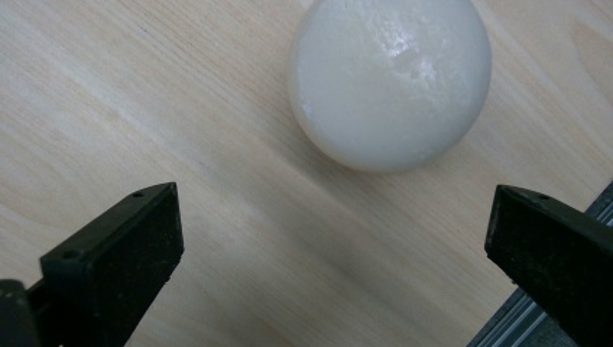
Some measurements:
Q: Next, the distance between the surface at (574, 233) and the white ball @ (391, 80). I need it in millimeters. Leave out the unit.
A: 57
Q: Distance of the surface at (333, 259) relative to the surface at (41, 246) in millimeters? Leave out the unit.
A: 129
Q: Camera-to-white ball @ (391, 80) range in millimeters? Leave out the unit.
A: 91
Q: Where along the depth axis is the surface at (477, 187), counting from the camera in millimeters? Leave out the unit.
A: 137
Q: At what distance from the camera does the surface at (333, 259) appear in millimeters? Leave out the unit.
A: 140
Q: What's the z-distance of the surface at (240, 198) from the camera in millimeters? Leave out the unit.
A: 136
Q: camera to the surface at (535, 97) distance pls
I need it in millimeters. Leave out the unit.
A: 133
